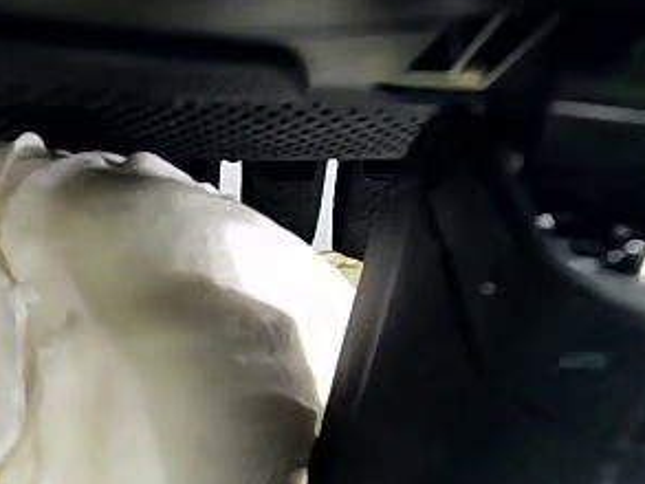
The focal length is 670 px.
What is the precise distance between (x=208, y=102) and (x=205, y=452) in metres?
0.041

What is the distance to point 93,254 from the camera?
0.272 ft

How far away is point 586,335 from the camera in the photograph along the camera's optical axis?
0.174 feet

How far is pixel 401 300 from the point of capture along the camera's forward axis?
63 mm

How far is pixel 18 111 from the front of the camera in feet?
0.251

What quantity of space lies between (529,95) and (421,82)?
0.010m

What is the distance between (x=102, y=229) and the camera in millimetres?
85

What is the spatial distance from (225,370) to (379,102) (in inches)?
1.41

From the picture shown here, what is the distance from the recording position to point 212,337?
8.3cm

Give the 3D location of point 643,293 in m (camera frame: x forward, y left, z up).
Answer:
(0.052, -0.023, -0.004)

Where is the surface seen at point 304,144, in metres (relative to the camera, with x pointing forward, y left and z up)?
(0.088, 0.002, 0.012)

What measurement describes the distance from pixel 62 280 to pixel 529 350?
55mm

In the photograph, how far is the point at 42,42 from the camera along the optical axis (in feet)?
0.203

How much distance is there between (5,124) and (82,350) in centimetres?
2.9

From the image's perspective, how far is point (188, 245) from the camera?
0.090 metres

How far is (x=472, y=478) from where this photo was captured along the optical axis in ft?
0.193

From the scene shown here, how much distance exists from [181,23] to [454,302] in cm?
3.3

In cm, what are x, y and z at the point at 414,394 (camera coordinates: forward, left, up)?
(6.1, -0.8, -1.4)
